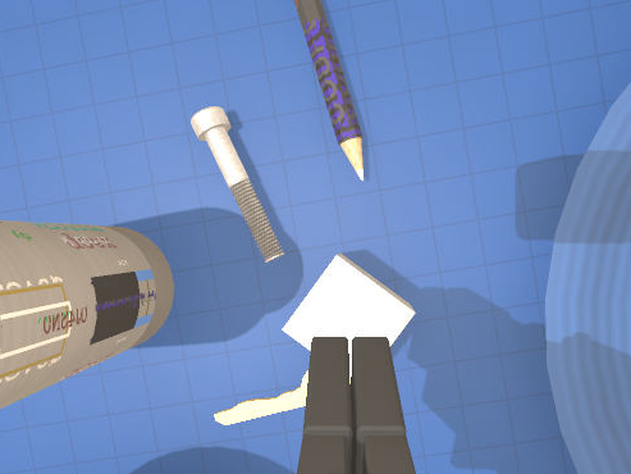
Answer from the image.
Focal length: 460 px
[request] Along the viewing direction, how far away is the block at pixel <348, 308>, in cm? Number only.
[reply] 14.5
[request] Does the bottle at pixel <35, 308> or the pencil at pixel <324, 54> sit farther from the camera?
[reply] pencil
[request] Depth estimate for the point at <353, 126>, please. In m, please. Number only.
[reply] 0.160
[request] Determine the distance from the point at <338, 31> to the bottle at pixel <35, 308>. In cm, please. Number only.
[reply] 13.0
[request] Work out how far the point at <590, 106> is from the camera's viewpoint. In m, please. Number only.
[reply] 0.158
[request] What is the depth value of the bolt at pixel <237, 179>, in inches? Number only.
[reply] 6.4
